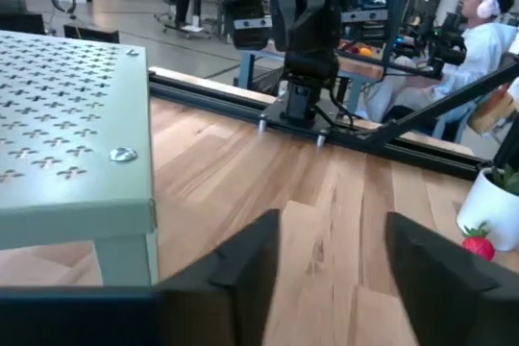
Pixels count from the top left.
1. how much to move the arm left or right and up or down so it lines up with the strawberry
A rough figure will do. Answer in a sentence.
In the wrist camera view, aligning the jaws with the strawberry takes a move of 188 mm right and 129 mm down.
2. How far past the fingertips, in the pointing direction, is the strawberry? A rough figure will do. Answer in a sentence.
Looking down the gripper's axis, the fingertips are behind the strawberry by 213 mm.
